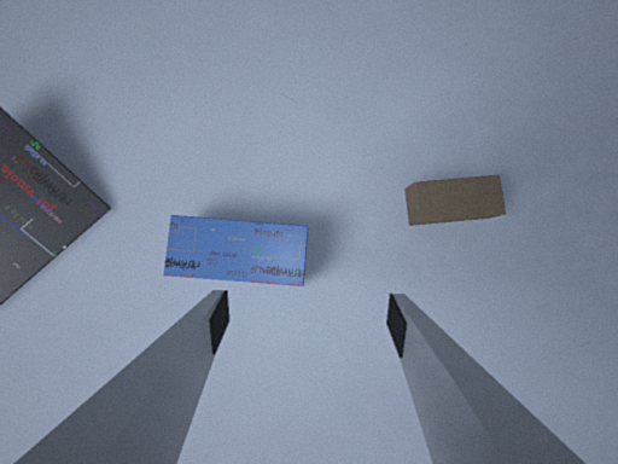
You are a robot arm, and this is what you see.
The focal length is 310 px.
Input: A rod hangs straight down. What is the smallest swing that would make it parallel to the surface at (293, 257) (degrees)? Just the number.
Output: 90
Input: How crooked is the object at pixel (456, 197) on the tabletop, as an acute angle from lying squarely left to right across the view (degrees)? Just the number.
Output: 5
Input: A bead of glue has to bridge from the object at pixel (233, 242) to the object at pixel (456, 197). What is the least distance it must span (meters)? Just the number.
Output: 0.078
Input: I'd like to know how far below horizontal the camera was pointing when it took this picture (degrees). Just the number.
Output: 84
